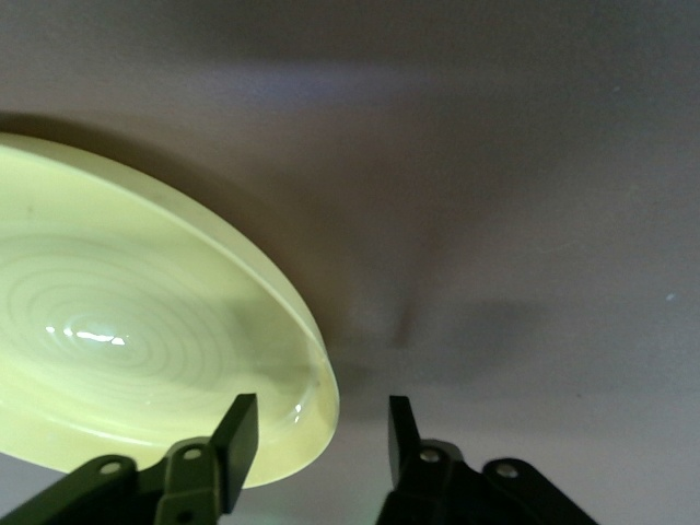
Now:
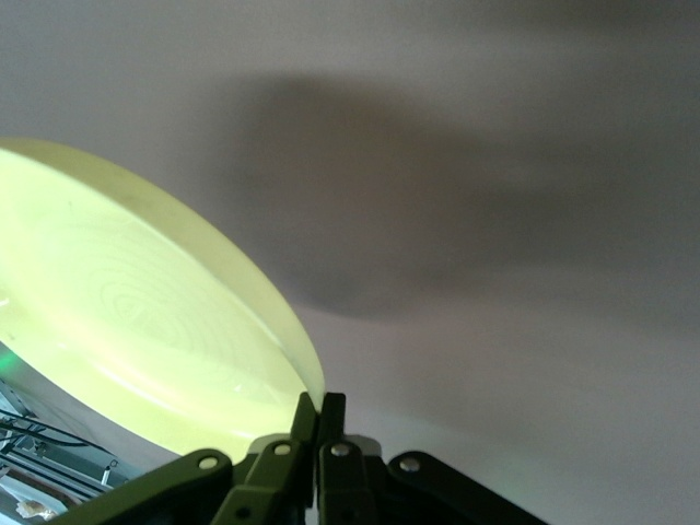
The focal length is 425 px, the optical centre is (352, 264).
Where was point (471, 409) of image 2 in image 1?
[275, 499]
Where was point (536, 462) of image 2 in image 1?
out of view
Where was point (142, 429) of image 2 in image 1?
moved
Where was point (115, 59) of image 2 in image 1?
out of view
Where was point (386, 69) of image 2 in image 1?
out of view
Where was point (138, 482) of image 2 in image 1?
on the gripper
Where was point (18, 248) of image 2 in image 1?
out of view
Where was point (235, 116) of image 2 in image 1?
out of view
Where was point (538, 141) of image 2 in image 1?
[175, 73]
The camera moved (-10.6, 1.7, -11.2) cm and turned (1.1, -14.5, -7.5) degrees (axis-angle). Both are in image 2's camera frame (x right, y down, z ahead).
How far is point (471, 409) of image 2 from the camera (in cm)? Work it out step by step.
Match in image 1: (275, 499)
Lens distortion: small
With the camera's turn undone = (275, 499) rotated by (-1.1, 14.5, 7.5) degrees = (353, 499)
Shift in x = 353 - 471 = -118 px
Pixels from centre = 353 - 352 = 1 px
Depth = (focal length × move right - pixels from centre × move ahead) / shift = (425 × (-10.6) - 1 × (-11.2)) / (-118) = (-4505 - (-11.2)) / (-118) = -4493.8 / (-118) = 38.1 cm
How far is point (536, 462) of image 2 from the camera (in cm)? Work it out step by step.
Match in image 1: out of view, so can't triangulate
Depth by eye ≈ 38.6 cm
